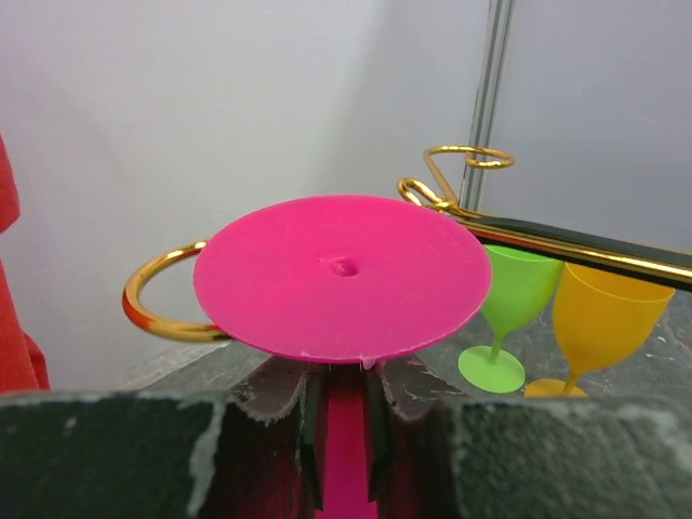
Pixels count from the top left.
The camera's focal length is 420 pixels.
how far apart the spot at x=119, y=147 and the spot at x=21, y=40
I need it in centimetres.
9.3 centimeters.
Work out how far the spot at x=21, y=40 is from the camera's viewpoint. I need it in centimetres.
28.9 centimeters.
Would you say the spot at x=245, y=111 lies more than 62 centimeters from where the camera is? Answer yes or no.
No.
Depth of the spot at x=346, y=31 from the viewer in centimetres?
49.3 centimeters.
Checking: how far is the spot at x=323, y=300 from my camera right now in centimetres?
9.6 centimeters.
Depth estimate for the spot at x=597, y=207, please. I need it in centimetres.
75.2 centimeters.
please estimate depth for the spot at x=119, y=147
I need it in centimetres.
35.6 centimeters.
